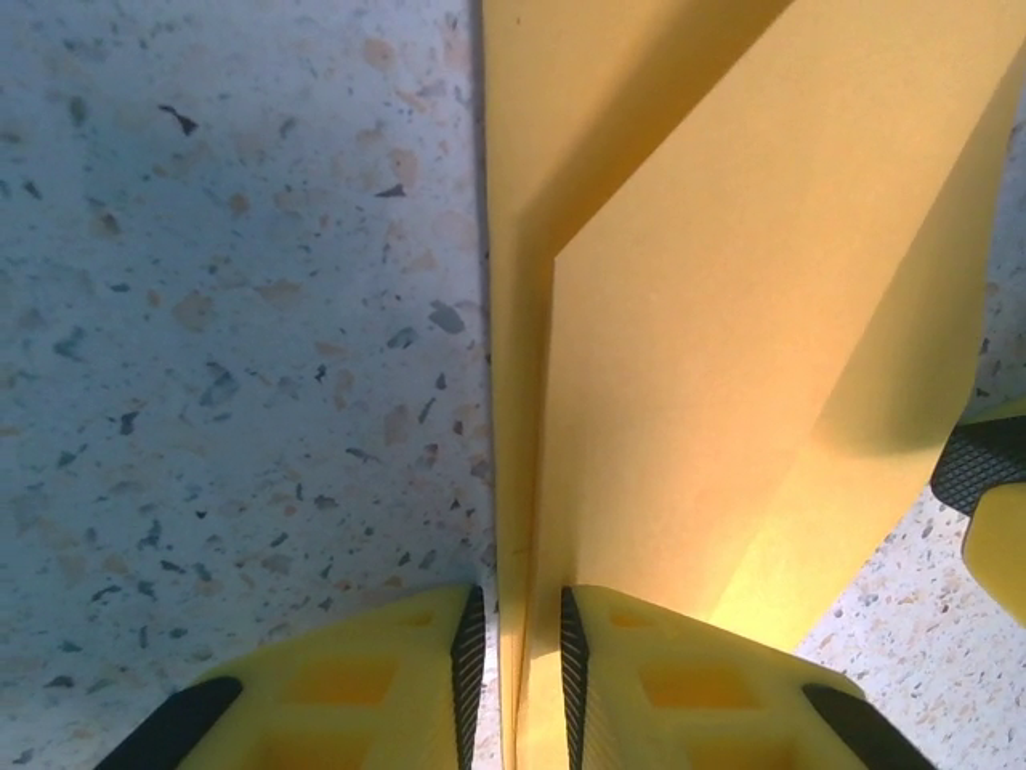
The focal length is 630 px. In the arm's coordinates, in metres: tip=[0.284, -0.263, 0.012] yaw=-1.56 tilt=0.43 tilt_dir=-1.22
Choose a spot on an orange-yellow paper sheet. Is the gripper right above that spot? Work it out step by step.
Orange-yellow paper sheet: pixel (743, 191)
Spot straight below the gripper: (515, 604)
Error right in the image ≈ 0.034 m
Error up in the image ≈ 0.060 m
Image right, in the arm's axes = (cos(yaw), sin(yaw)) = (cos(-1.56), sin(-1.56)) = (0.011, -1.000)
Image up, in the arm's axes = (-sin(yaw), cos(yaw)) = (1.000, 0.011)
Move = error right · image right + error up · image up = 0.034 · (0.011, -1.000) + 0.060 · (1.000, 0.011) = (0.060, -0.033) m
Goal = tip + move = (0.284, -0.263) + (0.060, -0.033) = (0.344, -0.296) m
Distance to move = √(0.060² + (-0.033)²) = 0.068 m
Lined up (within 0.02 m)? 0.068 ≥ 0.02, so no
